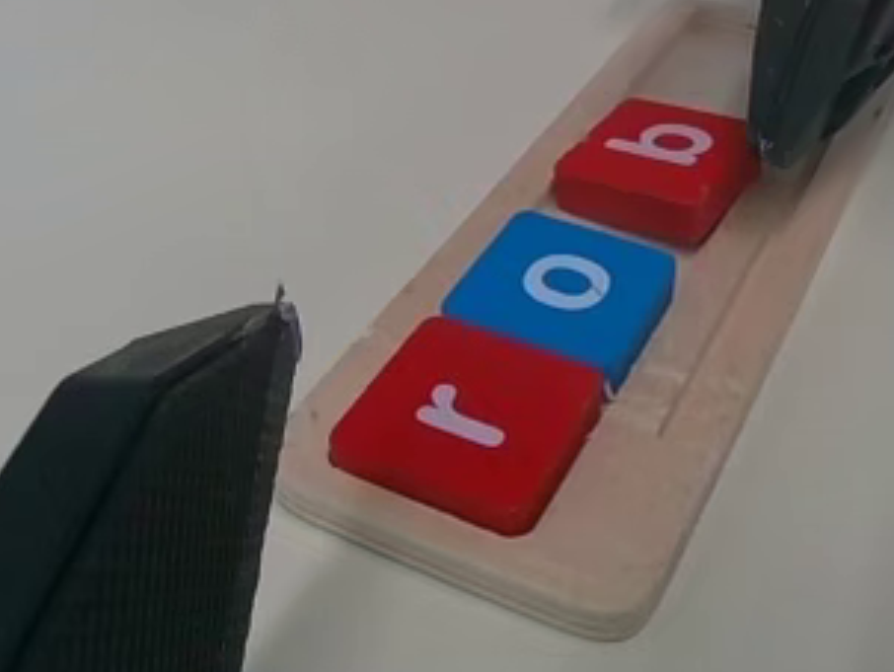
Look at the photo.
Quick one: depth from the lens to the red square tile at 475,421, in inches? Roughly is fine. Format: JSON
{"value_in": 7}
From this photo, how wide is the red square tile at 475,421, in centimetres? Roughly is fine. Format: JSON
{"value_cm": 3}
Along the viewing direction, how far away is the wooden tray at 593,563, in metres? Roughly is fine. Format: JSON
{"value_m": 0.16}
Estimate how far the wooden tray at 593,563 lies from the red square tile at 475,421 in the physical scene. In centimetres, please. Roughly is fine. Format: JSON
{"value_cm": 3}
